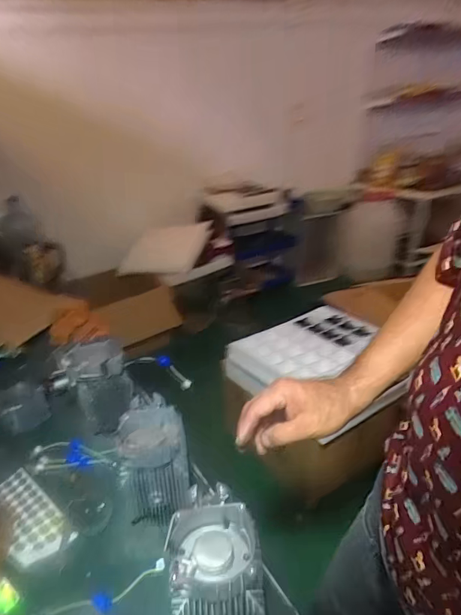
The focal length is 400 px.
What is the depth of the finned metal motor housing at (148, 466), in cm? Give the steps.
Endpoints: (145, 393), (159, 524)
Physical size ≈ 25.3 cm
Size in pixels = sqrt((159 - 145)^2 + (524 - 393)^2) = 132 px
Depth = focal length * physical size / size in pixels = 400 * 25.3 / 132 = 76.7 cm
